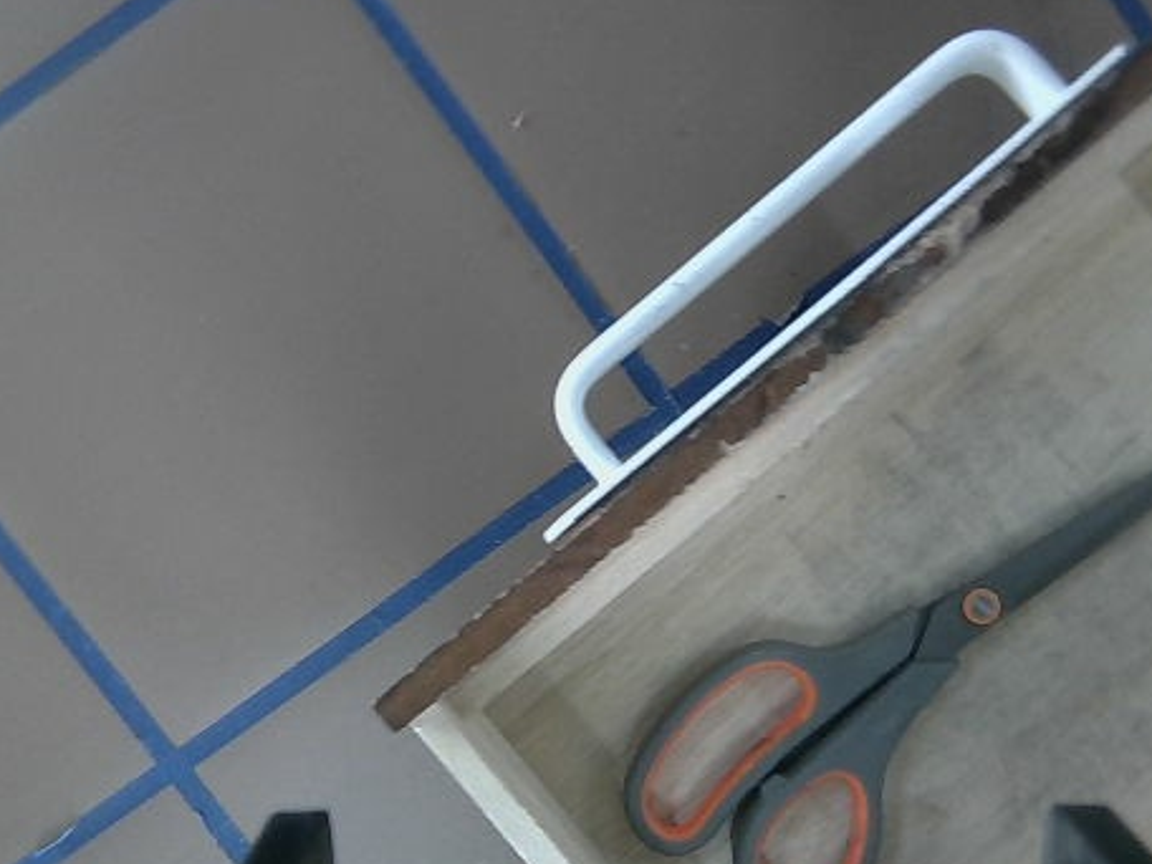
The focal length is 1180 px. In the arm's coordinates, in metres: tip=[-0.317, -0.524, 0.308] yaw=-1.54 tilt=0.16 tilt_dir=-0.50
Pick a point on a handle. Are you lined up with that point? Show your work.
Handle: pixel (804, 837)
Going straight down, the gripper lands at: (607, 618)
Gap right in the picture ≈ 0.057 m
Gap up in the picture ≈ -0.066 m
Picture right, in the arm's axes = (cos(yaw), sin(yaw)) = (cos(-1.54), sin(-1.54)) = (0.031, -1.000)
Picture up, in the arm's axes = (-sin(yaw), cos(yaw)) = (1.000, 0.031)
Move = gap right × picture right + gap up × picture up = 0.057 × (0.031, -1.000) + (-0.066) × (1.000, 0.031) = (-0.064, -0.059) m
Target = tip + move = (-0.317, -0.524) + (-0.064, -0.059) = (-0.381, -0.583) m
Length of the move = √((-0.064)² + (-0.059)²) = 0.087 m
Lined up (within 0.02 m)? 0.087 ≥ 0.02, so no
